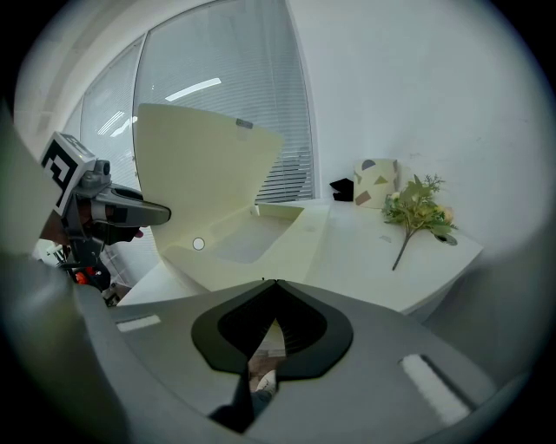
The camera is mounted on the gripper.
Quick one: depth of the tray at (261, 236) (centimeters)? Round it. About 33 centimeters.
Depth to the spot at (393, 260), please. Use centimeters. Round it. About 19 centimeters.
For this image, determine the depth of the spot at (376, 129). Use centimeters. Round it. About 45 centimeters.
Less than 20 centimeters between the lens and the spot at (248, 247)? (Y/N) N.
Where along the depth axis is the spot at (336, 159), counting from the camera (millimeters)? About 587 millimeters.
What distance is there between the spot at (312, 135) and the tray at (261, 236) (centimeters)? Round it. About 54 centimeters.
